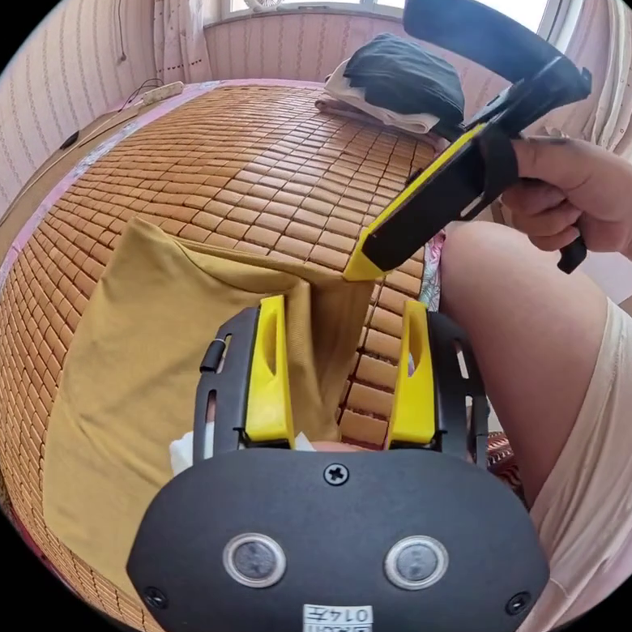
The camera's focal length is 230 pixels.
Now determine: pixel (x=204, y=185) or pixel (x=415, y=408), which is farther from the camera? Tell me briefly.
Pixel (x=204, y=185) is the farther one.

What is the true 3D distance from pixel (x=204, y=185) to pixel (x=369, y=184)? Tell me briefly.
~24.2 centimetres

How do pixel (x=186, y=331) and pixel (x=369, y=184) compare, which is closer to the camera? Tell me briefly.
Pixel (x=186, y=331) is closer to the camera.

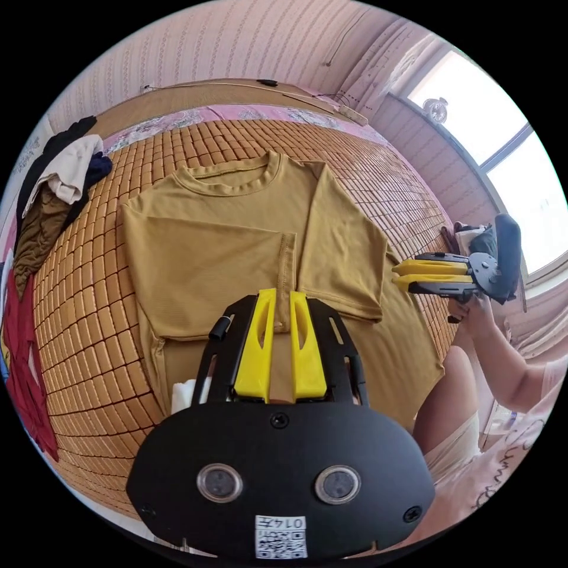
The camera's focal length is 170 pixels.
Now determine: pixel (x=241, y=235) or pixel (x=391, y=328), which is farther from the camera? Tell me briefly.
Pixel (x=391, y=328) is the farther one.

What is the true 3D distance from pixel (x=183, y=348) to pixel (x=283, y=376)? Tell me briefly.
~11.6 centimetres

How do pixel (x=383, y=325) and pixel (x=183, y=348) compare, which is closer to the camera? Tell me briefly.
Pixel (x=183, y=348) is closer to the camera.

